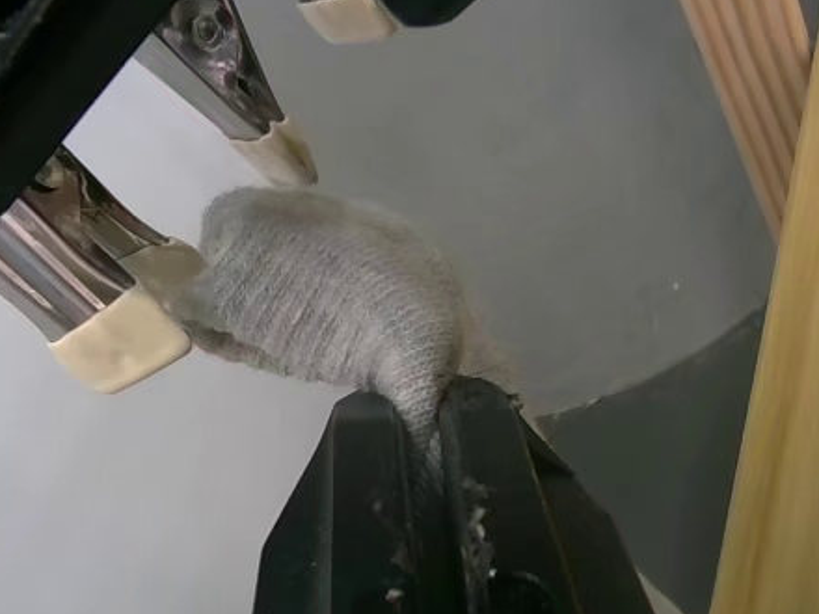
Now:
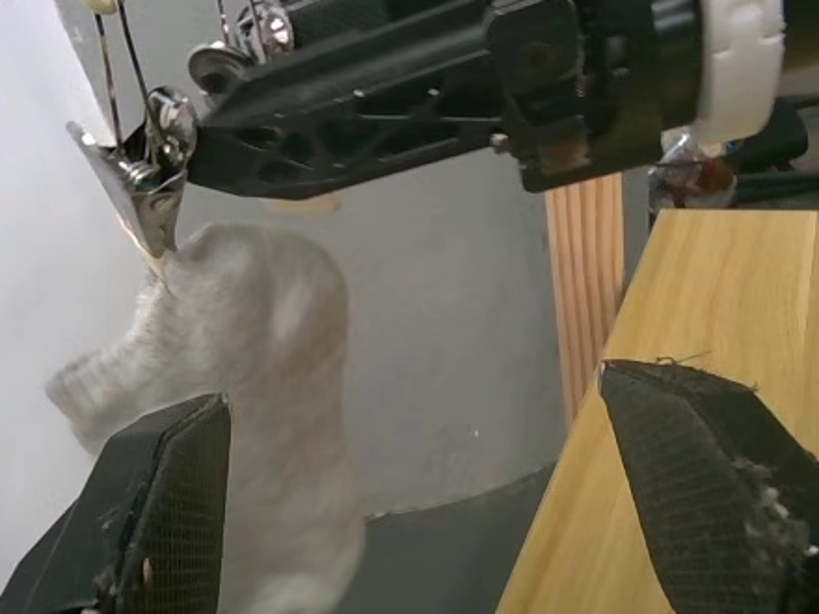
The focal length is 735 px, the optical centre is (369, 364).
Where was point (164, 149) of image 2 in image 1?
moved
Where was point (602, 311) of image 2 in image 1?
[786, 94]
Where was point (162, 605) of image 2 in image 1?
on the gripper
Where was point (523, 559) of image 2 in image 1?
[751, 437]
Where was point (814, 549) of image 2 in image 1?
on the gripper
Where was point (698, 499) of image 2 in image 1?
on the gripper
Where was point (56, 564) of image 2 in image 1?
on the gripper
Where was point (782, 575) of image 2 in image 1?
on the gripper
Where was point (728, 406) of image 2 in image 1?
on the gripper
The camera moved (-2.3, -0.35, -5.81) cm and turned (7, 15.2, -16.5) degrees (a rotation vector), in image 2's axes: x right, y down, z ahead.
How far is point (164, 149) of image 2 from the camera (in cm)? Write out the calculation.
Same point in image 1: it moved, so can't triangulate
Depth ≈ 14.5 cm
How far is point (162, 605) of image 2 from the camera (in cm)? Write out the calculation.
Same point in image 1: it moves with the camera, so can't triangulate
Depth ≈ 7.1 cm
